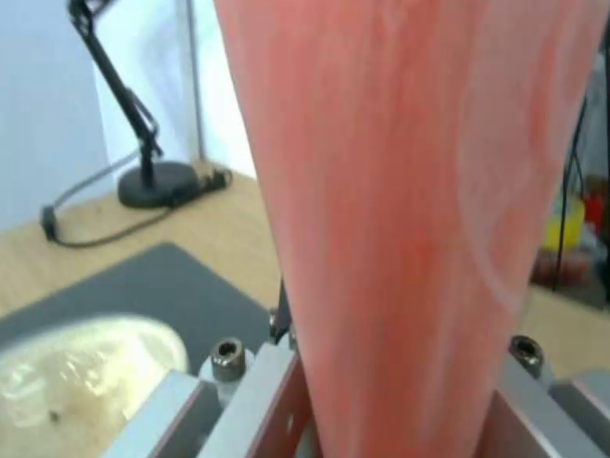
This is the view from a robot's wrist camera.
Operator: How far is the bowl at (30,410) from me, looking through this camera (cm)?
Robot: 29.3 centimetres.
Operator: Who's closer to the camera, the spot at pixel (54,441) or the spot at pixel (110,275)?
Robot: The spot at pixel (54,441).
Operator: If I'm looking through this camera, how far away is the spot at pixel (113,87) (cm)?
Robot: 70.0 centimetres.
Operator: Out of the spot at pixel (61,377) and the spot at pixel (239,252), which is closer in?
Robot: The spot at pixel (61,377).
Operator: Who's closer to the camera, the spot at pixel (143,58) or the spot at pixel (40,262)?
Robot: The spot at pixel (40,262).
Operator: Estimate the distance that separates the spot at pixel (143,58) and the bowl at (30,410). I need it in cm.
Robot: 75.0 centimetres.
